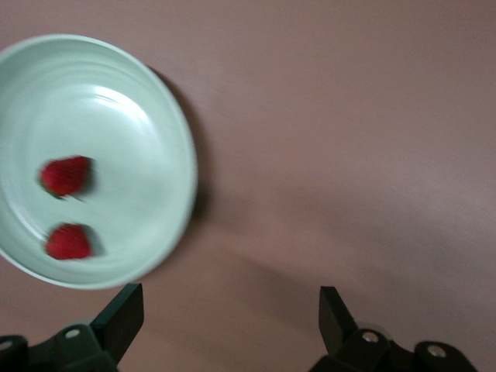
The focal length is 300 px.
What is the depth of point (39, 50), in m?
0.226
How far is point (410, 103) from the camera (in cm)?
22.7
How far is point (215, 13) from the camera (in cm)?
23.0
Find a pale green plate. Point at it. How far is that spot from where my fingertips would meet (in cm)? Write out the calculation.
Where the fingertips would meet: at (231, 302), depth: about 16.4 cm
Pale green plate: at (154, 116), depth: about 23.8 cm
Ahead = object depth - fingertip depth = 23.8 - 16.4 = 7.4 cm
Right of the fingertips: about -6.6 cm
Down from the fingertips: about -12.0 cm
Distance = sqrt(ahead^2 + right^2 + down^2) = sqrt(7.4^2 + (-6.6)^2 + (-12.0)^2) = 15.6 cm
